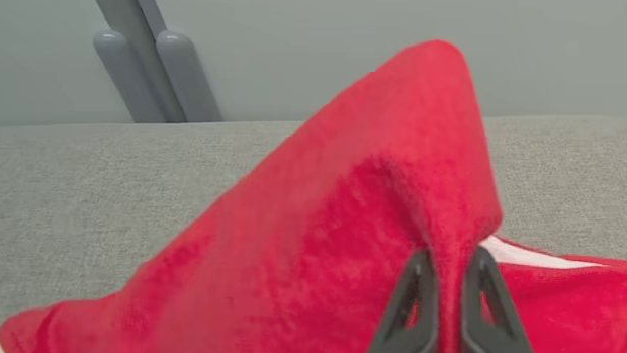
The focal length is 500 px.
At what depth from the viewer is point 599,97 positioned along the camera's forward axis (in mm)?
655

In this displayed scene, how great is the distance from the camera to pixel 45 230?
0.966ft

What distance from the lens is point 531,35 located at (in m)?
0.59

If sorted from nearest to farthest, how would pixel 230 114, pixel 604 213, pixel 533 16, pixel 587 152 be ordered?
pixel 604 213, pixel 587 152, pixel 533 16, pixel 230 114

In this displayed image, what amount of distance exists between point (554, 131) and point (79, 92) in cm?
56.4

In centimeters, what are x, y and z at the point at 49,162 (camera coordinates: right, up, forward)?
(-15.2, 0.7, 33.9)

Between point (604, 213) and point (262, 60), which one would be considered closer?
point (604, 213)

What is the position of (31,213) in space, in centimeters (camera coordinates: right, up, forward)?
(-14.6, -2.1, 30.4)

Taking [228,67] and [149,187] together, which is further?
[228,67]

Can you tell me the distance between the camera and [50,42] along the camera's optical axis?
0.63 meters

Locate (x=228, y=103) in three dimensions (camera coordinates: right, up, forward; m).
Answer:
(-0.103, 0.091, 0.685)

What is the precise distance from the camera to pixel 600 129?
12.28 inches

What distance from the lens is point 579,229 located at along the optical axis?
9.69 inches

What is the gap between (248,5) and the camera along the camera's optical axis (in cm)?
58.7

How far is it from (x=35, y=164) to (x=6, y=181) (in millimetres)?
18

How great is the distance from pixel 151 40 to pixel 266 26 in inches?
5.11

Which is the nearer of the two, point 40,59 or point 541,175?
point 541,175

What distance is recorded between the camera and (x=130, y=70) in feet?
2.09

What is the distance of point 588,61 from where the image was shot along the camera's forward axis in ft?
2.01

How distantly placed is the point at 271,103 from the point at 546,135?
42.9cm

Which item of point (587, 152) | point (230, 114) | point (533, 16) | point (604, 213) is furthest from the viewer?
point (230, 114)

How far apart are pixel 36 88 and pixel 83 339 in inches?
21.60
